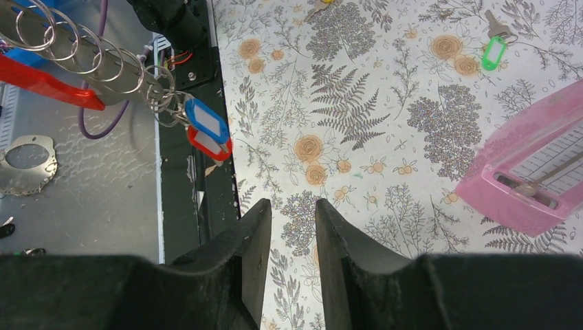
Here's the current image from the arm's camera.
Prompt: Lateral offset, tool tip to the green-tagged key?
Response: 10.5 inches right to line up with the green-tagged key.

Prompt: What is the depth gap between the gripper fingertips and the green-tagged key, along the approach direction only?
Response: 11.5 inches or so.

